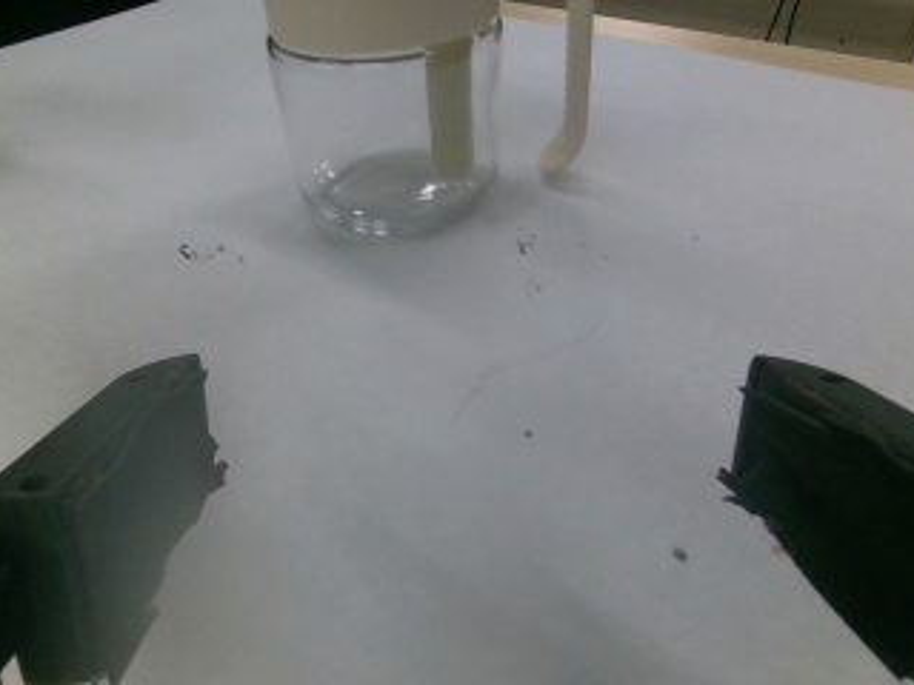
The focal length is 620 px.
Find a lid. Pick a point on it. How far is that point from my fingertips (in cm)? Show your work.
Where the fingertips would meet: at (461, 389), depth ≈ 11.2 cm
Lid: at (361, 29), depth ≈ 18.6 cm
Forward = object depth - fingertip depth = 18.6 - 11.2 = 7.4 cm
Right of the fingertips ≈ -2.4 cm
Down from the fingertips ≈ -10.3 cm
Straight-line distance = sqrt(forward^2 + right^2 + down^2) = sqrt(7.4^2 + (-2.4)^2 + (-10.3)^2) = 12.9 cm
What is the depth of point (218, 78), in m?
0.382
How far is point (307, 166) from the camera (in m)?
0.232
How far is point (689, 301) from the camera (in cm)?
19.9
